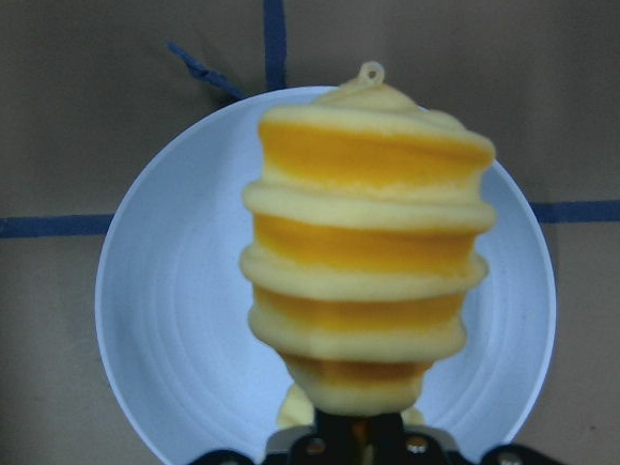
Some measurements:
In camera coordinates, the surface at (334,287) has a depth of 11.7 centimetres.
In camera coordinates, the surface at (251,13) has a depth of 22.3 centimetres.
In camera coordinates, the surface at (205,182) has a depth of 22.4 centimetres.
In camera coordinates, the surface at (539,347) has a depth of 21.8 centimetres.
In camera coordinates, the surface at (470,352) has a depth of 24.2 centimetres.
In camera coordinates, the surface at (84,47) has a depth of 23.0 centimetres.
